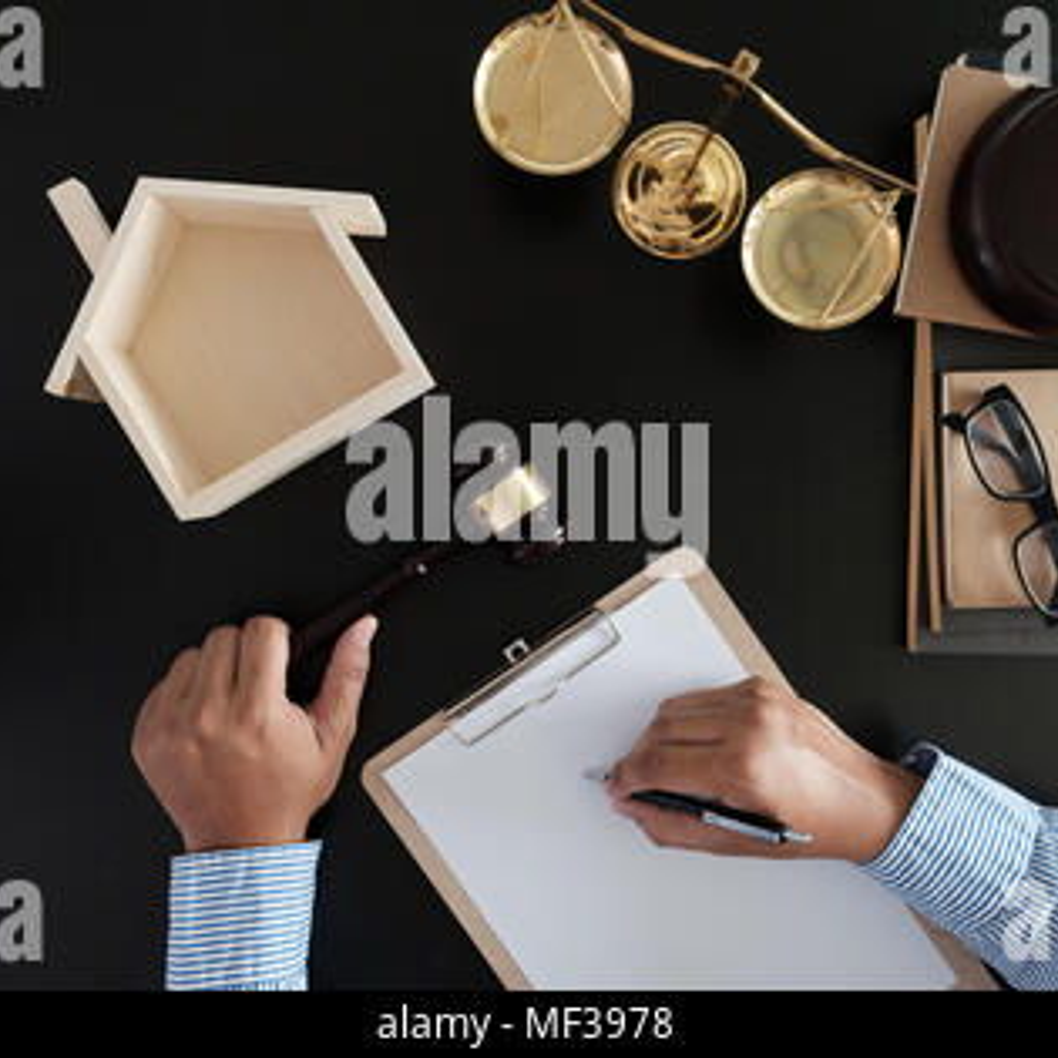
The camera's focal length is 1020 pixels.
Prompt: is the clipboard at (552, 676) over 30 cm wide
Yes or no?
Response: No

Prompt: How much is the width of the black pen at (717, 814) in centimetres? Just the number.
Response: 1.1

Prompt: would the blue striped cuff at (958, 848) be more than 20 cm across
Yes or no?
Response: No

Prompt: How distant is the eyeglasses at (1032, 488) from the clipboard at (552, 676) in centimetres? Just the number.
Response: 29.3

